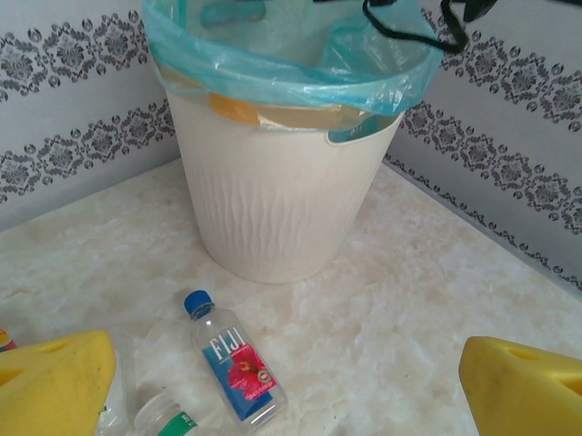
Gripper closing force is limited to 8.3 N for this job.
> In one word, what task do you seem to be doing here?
Cleanup
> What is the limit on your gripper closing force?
8.3 N
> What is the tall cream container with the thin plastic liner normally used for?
It is normally used for holding trash until it is thrown out.
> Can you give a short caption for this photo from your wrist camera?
Plastic bottles lying near a lined bin
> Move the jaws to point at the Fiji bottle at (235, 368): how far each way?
2.0 in left and 8.3 in down should do it.
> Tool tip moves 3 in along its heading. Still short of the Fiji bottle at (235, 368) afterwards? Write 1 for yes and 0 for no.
1
